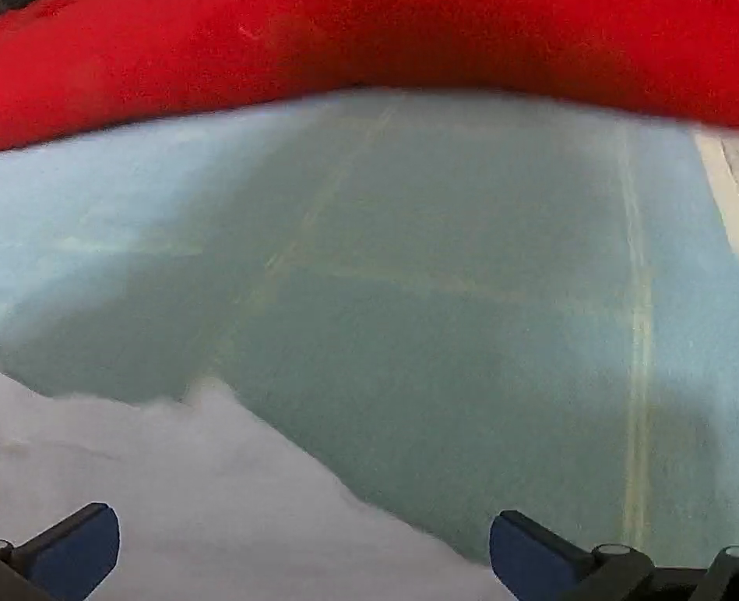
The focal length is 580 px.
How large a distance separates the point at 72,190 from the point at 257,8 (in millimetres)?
198

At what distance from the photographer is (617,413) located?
0.608 ft

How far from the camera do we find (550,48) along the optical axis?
0.357 m

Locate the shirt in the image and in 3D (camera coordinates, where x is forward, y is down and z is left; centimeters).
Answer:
[94, 466], at (18.4, 5.7, 9.7)

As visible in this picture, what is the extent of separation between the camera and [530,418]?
18.9 centimetres

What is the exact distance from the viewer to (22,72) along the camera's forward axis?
502mm

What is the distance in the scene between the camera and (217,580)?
5.88 inches

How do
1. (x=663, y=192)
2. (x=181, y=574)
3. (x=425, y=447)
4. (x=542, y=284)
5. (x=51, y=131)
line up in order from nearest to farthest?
(x=181, y=574) → (x=425, y=447) → (x=542, y=284) → (x=663, y=192) → (x=51, y=131)

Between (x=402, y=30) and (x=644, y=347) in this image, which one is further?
(x=402, y=30)

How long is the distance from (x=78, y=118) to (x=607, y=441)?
0.510m

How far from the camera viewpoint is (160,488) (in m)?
0.174

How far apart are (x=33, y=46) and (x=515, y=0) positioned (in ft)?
1.626

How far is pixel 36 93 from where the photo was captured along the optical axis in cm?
48.9

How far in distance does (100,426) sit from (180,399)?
3.3cm

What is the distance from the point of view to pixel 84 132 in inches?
19.73

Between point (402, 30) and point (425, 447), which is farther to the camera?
point (402, 30)

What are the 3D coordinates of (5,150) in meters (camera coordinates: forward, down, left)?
(0.541, -0.180, 0.396)

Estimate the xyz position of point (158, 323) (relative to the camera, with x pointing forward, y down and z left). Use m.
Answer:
(0.252, 0.009, 0.096)
